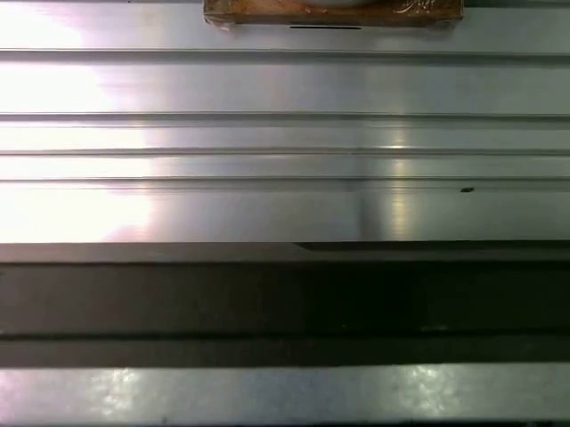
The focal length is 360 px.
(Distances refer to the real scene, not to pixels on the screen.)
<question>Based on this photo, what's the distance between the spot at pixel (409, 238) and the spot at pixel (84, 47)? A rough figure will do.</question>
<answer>9 in</answer>
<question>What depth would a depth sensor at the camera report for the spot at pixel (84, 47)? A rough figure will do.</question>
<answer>8 in</answer>
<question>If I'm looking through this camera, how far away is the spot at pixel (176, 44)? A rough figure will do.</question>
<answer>8 in</answer>
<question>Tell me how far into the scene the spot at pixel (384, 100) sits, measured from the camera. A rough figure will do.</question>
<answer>9 in</answer>
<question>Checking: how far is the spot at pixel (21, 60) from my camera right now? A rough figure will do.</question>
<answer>8 in</answer>
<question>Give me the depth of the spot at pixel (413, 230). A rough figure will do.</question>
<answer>9 in</answer>
